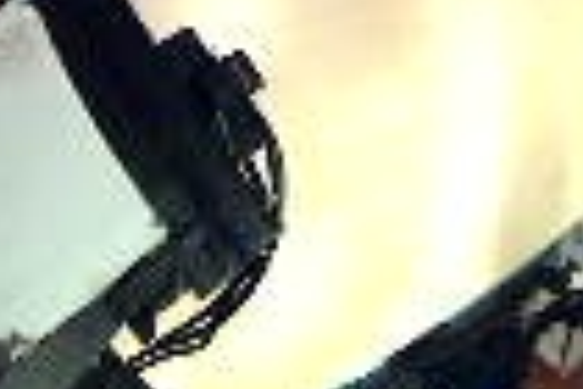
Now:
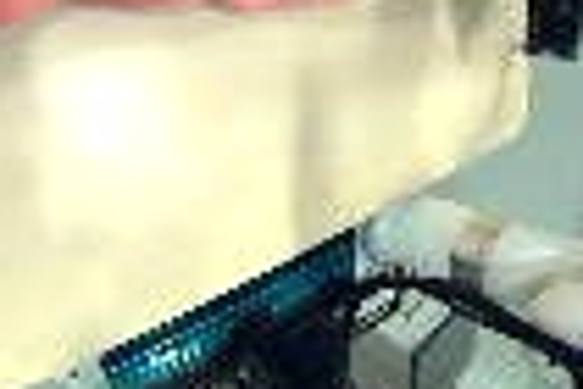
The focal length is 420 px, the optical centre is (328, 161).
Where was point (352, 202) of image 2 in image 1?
out of view
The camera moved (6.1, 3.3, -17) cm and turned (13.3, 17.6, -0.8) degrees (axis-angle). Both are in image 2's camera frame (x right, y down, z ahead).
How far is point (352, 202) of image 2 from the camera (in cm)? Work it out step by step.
Match in image 1: out of view, so can't triangulate
Depth by eye ≈ 43.0 cm
